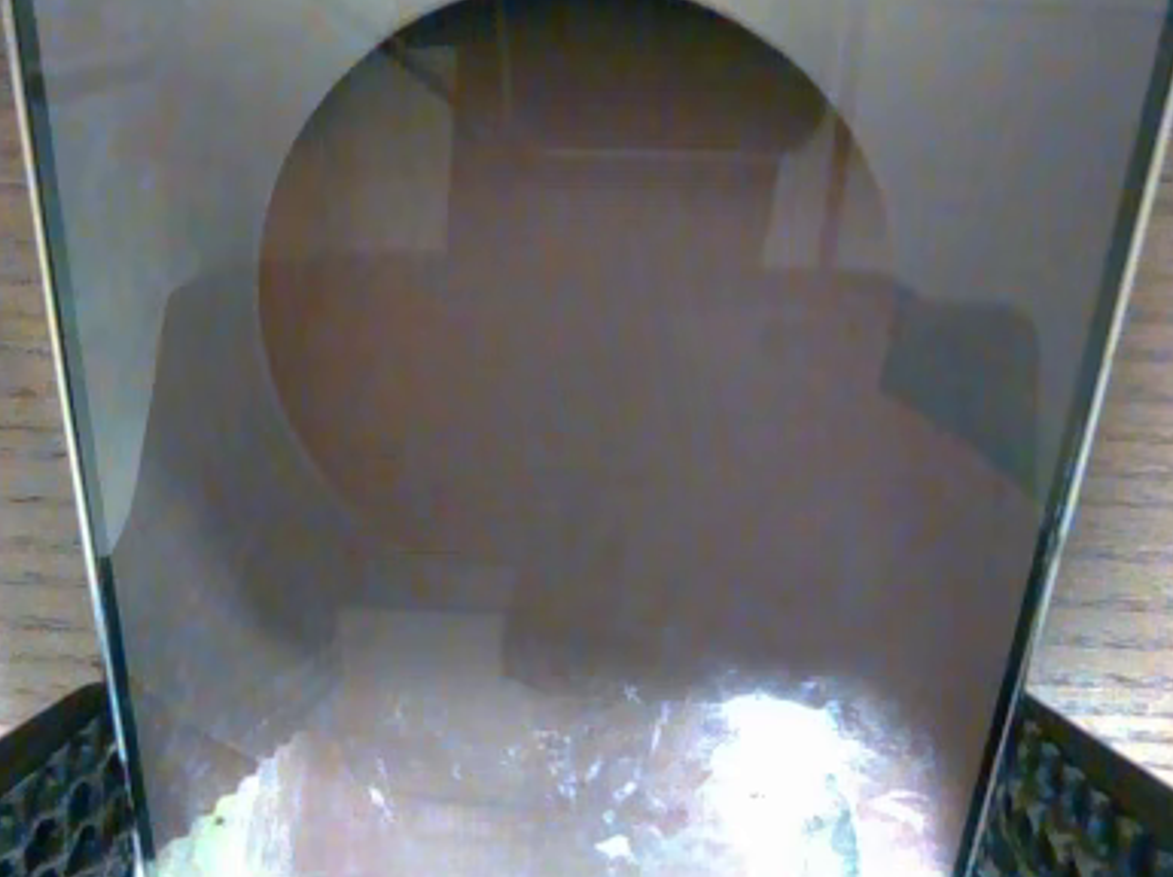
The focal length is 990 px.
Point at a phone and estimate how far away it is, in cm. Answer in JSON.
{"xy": [595, 165], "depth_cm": 7.5}
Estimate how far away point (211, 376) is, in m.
0.080
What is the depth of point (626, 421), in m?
0.082
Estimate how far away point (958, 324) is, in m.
0.080
